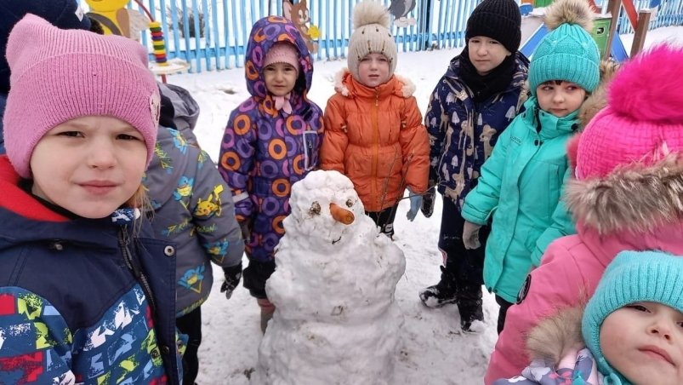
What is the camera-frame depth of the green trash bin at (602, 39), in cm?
312.7
